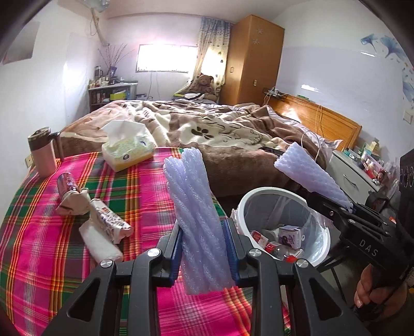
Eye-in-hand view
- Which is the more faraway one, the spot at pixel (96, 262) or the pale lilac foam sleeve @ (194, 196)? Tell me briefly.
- Probably the spot at pixel (96, 262).
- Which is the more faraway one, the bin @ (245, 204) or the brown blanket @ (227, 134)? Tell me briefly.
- Probably the brown blanket.
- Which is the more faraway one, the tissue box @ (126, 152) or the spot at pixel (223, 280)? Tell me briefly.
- Probably the tissue box @ (126, 152).
